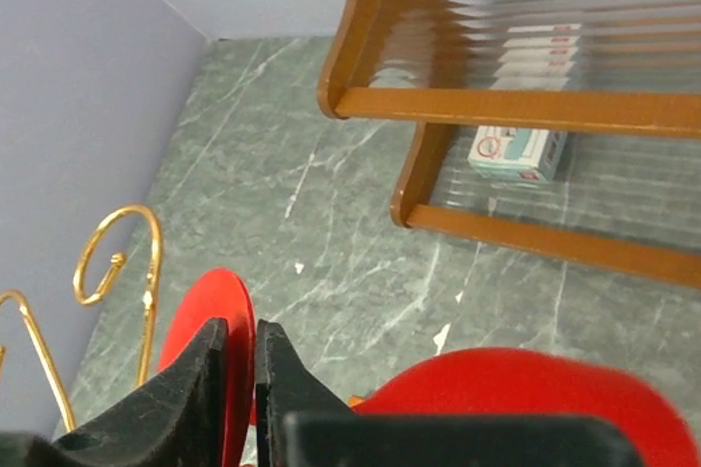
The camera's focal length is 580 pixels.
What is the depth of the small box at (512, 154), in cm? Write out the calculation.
Real size ≈ 6.3 cm
Edges: (470, 151), (558, 159)
Apparent size = √((558 - 470)² + (159 - 151)²) = 88 px
Depth = focal length · real size / apparent size = 580 · 6.3 / 88 = 41.5 cm
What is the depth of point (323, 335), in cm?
56.6
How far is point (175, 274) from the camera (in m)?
0.744
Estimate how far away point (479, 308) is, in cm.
47.1
